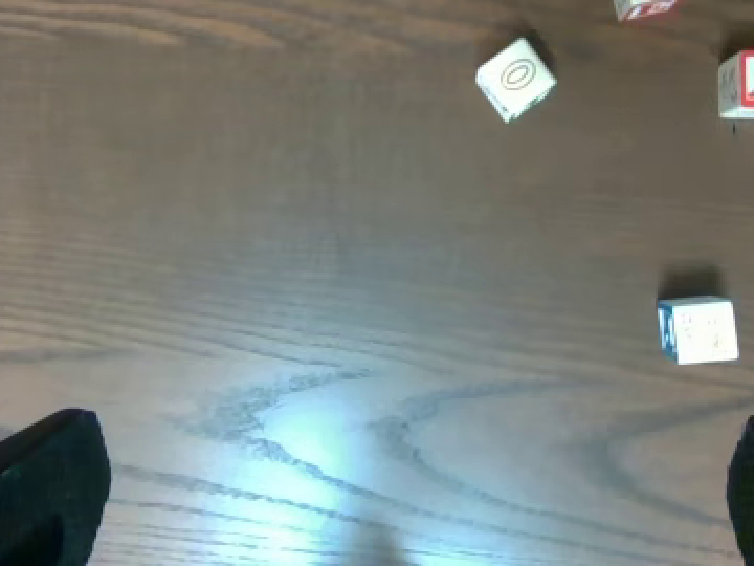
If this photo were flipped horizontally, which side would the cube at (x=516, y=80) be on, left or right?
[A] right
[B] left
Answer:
B
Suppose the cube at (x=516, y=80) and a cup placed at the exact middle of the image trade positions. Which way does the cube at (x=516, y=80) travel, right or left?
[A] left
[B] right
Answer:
A
